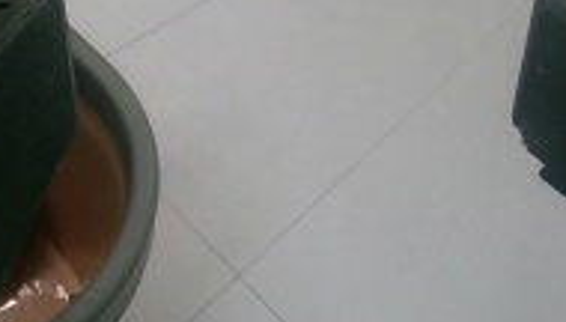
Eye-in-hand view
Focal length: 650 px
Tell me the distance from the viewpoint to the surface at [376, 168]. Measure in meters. 0.237 meters
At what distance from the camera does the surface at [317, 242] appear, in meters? 0.216 meters
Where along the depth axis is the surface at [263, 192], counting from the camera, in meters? 0.221 meters
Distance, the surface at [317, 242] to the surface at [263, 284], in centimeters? 2.4 centimeters
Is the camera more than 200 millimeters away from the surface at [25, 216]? no
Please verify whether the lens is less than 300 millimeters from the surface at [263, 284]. yes
